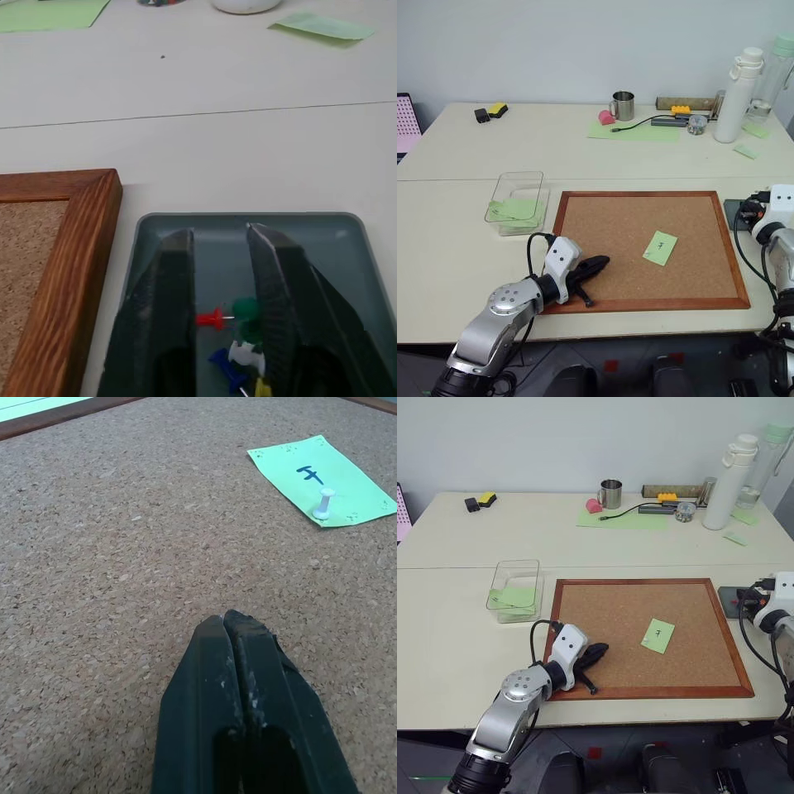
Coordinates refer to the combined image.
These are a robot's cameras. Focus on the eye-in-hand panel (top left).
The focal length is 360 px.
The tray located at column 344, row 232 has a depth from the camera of 15 cm.
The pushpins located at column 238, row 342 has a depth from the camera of 12 cm.
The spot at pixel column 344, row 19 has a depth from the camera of 32 cm.
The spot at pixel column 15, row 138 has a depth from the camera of 22 cm.
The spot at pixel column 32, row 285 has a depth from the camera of 14 cm.
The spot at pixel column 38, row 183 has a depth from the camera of 17 cm.
